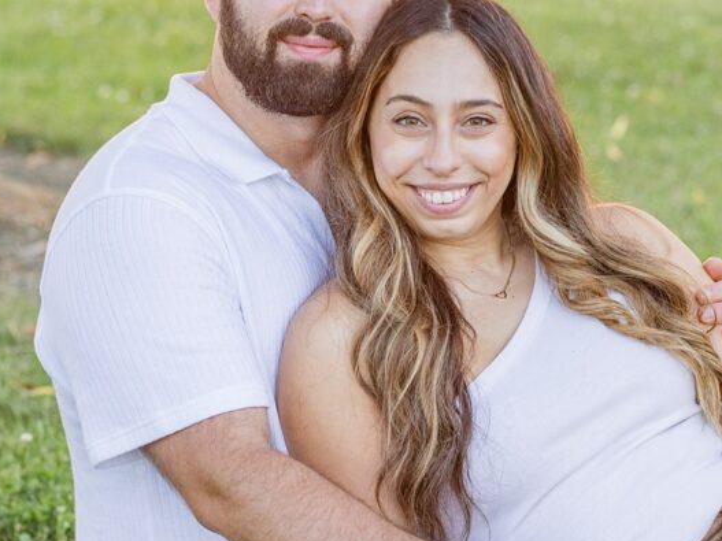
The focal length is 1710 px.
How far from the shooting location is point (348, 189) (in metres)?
3.32

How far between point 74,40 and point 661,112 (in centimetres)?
378

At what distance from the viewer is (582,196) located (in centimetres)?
342

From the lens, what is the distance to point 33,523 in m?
4.62

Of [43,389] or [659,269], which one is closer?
[659,269]

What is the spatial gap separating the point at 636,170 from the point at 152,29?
416cm

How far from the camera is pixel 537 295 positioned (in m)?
3.32

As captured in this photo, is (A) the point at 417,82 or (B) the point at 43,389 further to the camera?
(B) the point at 43,389

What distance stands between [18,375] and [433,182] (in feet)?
8.67

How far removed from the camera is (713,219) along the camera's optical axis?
7067mm

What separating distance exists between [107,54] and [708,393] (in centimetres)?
738

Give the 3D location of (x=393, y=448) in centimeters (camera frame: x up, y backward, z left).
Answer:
(-32, -310, -6)

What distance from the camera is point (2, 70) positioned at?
984 centimetres

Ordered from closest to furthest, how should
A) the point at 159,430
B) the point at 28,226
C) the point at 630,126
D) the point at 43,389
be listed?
the point at 159,430
the point at 43,389
the point at 28,226
the point at 630,126

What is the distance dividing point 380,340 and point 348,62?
69 cm

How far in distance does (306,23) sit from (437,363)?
80 cm

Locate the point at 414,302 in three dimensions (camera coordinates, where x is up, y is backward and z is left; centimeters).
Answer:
(-6, -321, -10)

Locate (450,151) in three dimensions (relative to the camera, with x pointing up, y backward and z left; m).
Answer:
(0.22, -3.21, -0.17)

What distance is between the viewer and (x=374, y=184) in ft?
10.9

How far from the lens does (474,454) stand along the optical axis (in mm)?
3153

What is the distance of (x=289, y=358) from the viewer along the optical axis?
313 cm

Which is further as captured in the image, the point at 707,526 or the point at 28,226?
the point at 28,226

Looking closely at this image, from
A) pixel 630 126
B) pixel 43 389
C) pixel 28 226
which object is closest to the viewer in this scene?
pixel 43 389
